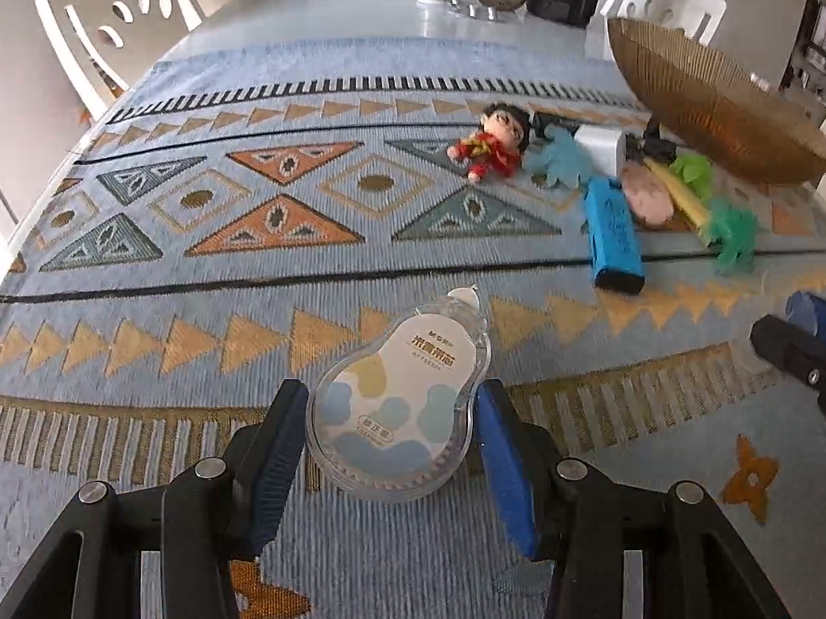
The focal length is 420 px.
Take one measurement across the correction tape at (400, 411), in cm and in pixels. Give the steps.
Actual size: about 4.4 cm
Edges: (371, 343), (459, 466)
Apparent size = sqrt((459 - 371)^2 + (466 - 343)^2) = 151 px
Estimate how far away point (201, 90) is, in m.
0.303
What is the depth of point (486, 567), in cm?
10.1
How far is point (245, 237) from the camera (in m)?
0.188
